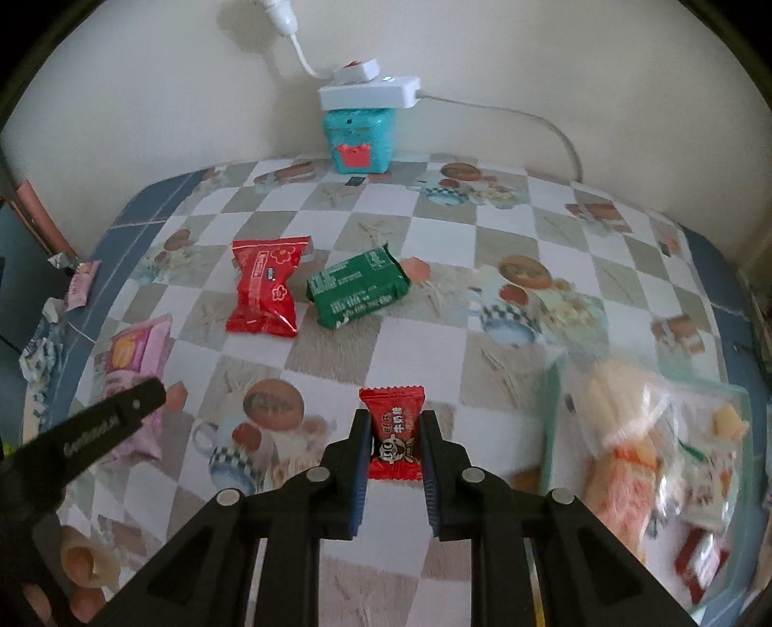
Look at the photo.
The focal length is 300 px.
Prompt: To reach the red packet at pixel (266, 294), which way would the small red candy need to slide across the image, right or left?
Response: left

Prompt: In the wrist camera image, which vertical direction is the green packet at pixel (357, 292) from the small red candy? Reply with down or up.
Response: up

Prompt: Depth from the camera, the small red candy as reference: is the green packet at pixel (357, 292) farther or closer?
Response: farther

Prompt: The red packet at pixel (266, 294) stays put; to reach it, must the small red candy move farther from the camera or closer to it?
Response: farther

